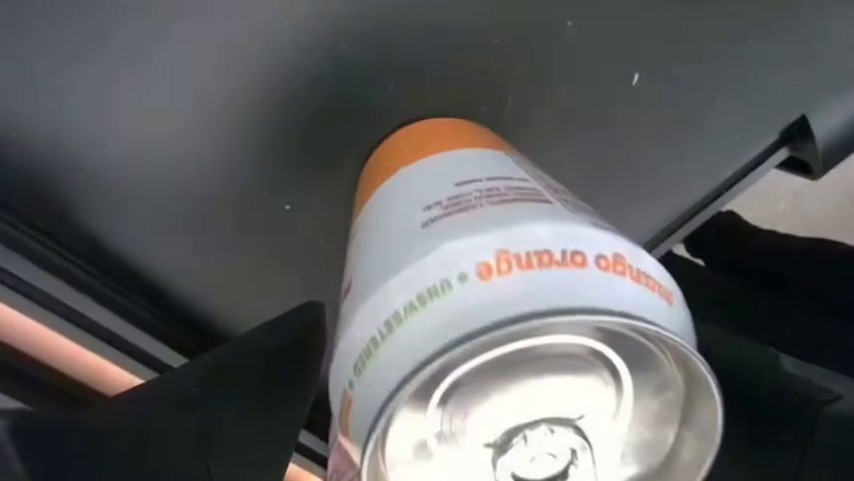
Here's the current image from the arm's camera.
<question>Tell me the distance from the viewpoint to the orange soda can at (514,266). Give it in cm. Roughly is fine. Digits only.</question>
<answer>7</answer>
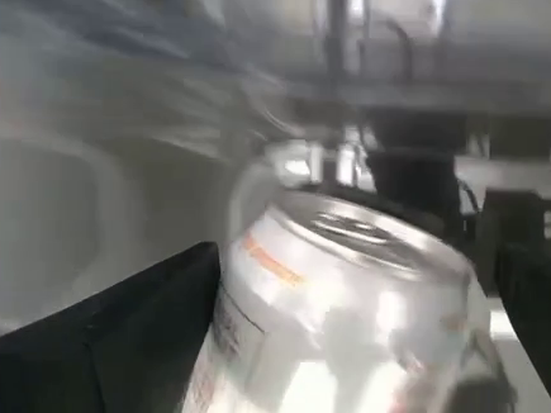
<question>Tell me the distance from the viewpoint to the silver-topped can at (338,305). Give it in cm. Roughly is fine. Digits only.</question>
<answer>9</answer>
